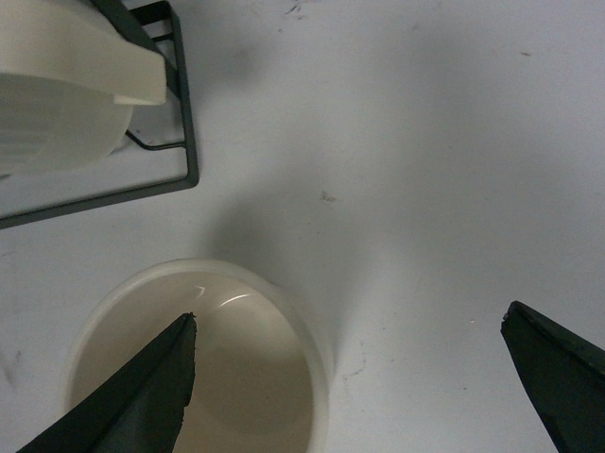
### For this image, determine the depth of the spot at pixel (203,200). In centimetres, please. Format: JSON
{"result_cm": 22.8}

### Give me the range from the camera to the spot at pixel (487,294). In centimetres, please. Format: JSON
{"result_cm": 19.5}

### What's the camera's distance to the spot at pixel (424,92) in centimetres? Format: JSON
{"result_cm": 22.1}

### Would you say the spot at pixel (50,90) or the spot at pixel (205,320) is farther from the camera? Format: JSON
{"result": "spot at pixel (205,320)"}

### Between the spot at pixel (379,361) and the spot at pixel (50,90), what's the distance in centimetres? Format: JSON
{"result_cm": 18.4}

